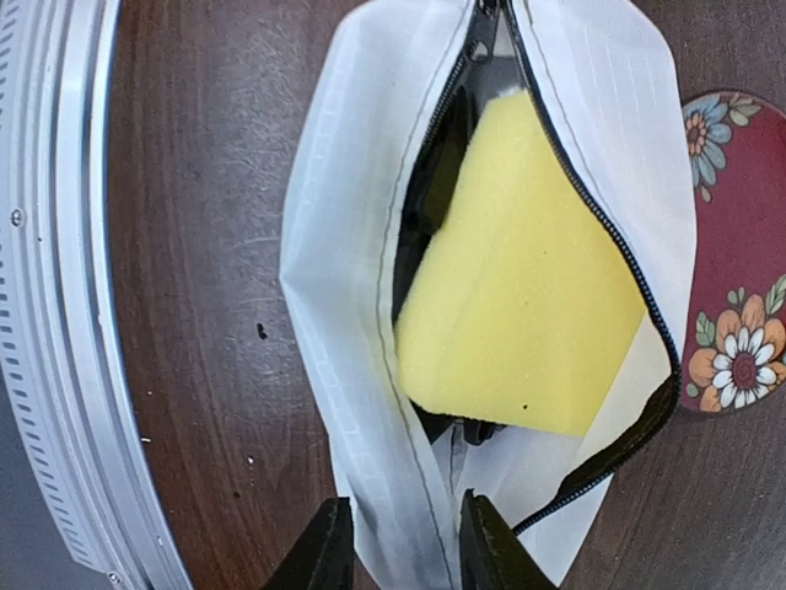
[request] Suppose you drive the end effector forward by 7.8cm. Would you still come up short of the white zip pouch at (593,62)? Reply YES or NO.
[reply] NO.
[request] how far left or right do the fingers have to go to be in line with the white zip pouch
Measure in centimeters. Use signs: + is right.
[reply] +4.7
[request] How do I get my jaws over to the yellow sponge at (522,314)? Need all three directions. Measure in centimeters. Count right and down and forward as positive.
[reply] (+2.8, -4.3, +2.4)
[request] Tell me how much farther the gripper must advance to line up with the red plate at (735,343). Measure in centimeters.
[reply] 7.8
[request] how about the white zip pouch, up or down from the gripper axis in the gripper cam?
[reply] up
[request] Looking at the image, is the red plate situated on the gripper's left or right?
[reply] right
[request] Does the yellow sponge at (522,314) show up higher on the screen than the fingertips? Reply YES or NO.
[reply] YES.
